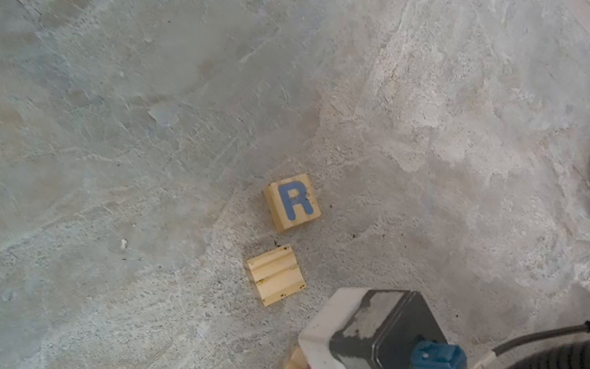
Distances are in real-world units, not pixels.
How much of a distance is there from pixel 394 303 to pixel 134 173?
19.4 centimetres

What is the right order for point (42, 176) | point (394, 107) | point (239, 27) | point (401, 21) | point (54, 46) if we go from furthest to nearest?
point (401, 21), point (394, 107), point (239, 27), point (54, 46), point (42, 176)

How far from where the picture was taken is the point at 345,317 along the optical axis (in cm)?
15.1

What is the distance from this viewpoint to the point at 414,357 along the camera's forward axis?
0.132 meters

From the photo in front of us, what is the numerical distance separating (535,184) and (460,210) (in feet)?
0.344

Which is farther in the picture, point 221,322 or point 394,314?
point 221,322

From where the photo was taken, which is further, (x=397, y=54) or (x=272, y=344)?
(x=397, y=54)

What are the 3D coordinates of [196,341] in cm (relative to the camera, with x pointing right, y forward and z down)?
(-5.7, 26.3, 9.0)

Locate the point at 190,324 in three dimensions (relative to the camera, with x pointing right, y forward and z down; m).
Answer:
(-0.060, 0.265, 0.080)

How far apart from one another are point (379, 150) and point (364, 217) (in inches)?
2.16

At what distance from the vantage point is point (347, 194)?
319 millimetres

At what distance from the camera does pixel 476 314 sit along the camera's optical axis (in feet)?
1.076

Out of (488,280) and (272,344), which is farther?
(488,280)

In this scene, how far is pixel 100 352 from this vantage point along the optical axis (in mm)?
249

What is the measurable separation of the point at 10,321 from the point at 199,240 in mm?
98

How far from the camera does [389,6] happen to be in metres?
0.377

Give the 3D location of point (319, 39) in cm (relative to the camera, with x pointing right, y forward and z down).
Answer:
(2.2, 34.4, -10.3)

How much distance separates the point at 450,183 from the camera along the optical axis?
1.154ft

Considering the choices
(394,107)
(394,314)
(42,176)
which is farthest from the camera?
(394,107)

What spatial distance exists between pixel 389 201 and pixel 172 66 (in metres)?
0.173

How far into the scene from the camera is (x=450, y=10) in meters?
0.401

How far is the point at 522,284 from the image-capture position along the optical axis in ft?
1.149

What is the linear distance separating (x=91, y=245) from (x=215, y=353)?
9.0 cm
